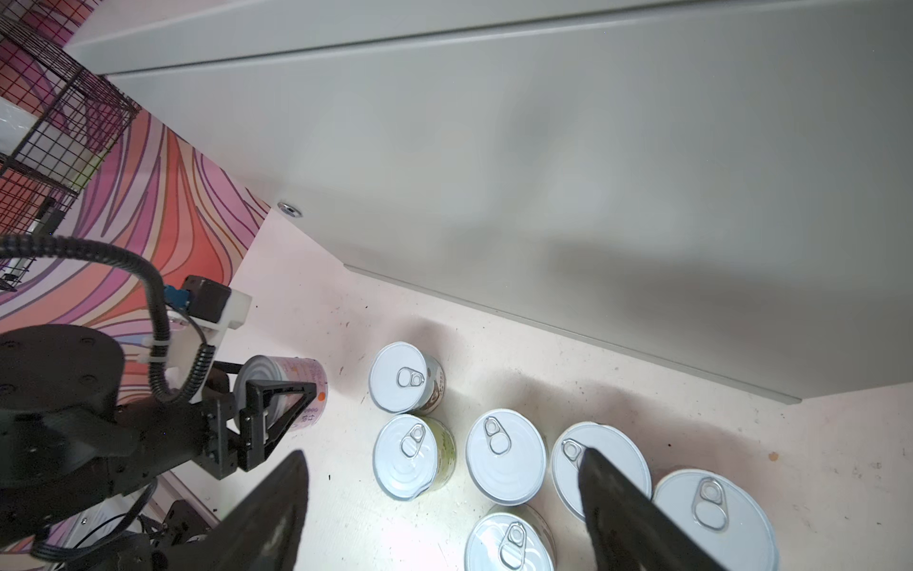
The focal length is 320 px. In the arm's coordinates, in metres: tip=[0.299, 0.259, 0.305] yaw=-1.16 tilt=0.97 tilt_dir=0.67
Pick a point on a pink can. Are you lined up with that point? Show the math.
Pink can: pixel (308, 379)
Where the gripper would land if lowered straight down: (524, 457)
Error right in the picture ≈ -0.210 m
Error up in the picture ≈ 0.072 m
Picture right, in the arm's axes = (cos(yaw), sin(yaw)) = (cos(-1.16), sin(-1.16)) = (0.399, -0.917)
Picture up, in the arm's axes = (-sin(yaw), cos(yaw)) = (0.917, 0.399)
Move = error right × picture right + error up × picture up = -0.210 × (0.399, -0.917) + 0.072 × (0.917, 0.399) = (-0.018, 0.221) m
New position = tip + move = (0.299, 0.259) + (-0.018, 0.221) = (0.281, 0.480) m
Length of the move = √((-0.018)² + 0.221²) = 0.222 m
Lined up (within 0.02 m)? 0.222 ≥ 0.02, so no
